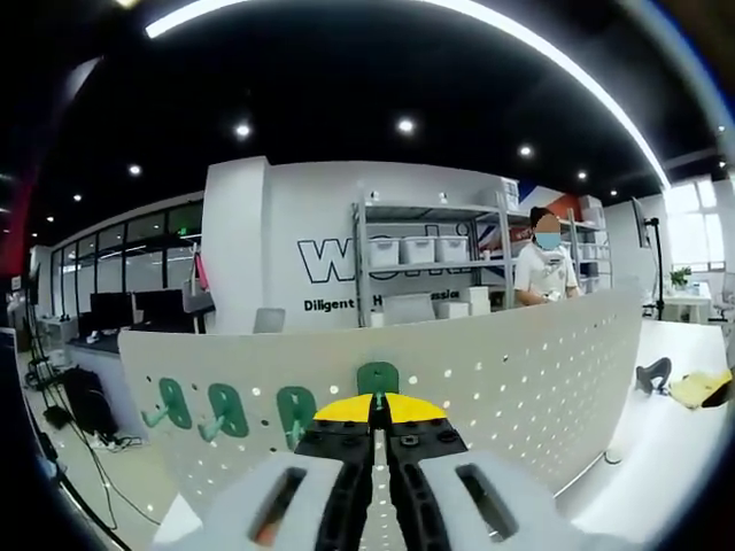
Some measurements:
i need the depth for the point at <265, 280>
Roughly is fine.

2.28 m.

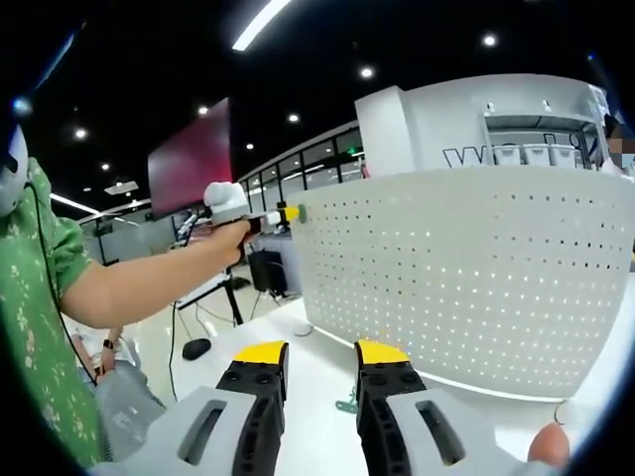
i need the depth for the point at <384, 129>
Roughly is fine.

2.33 m.

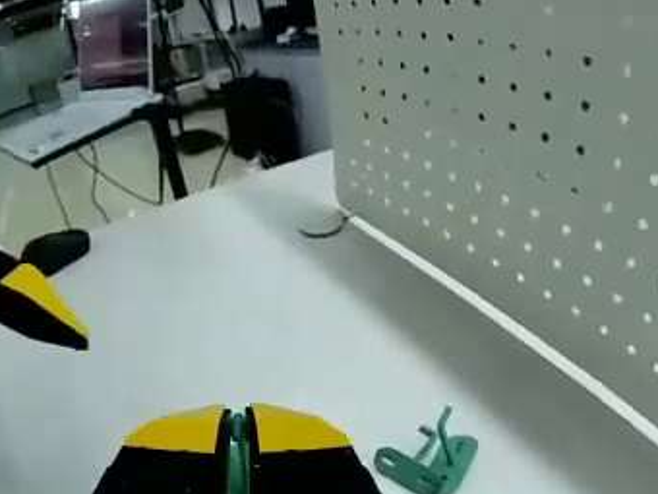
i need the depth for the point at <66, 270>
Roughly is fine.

0.40 m.

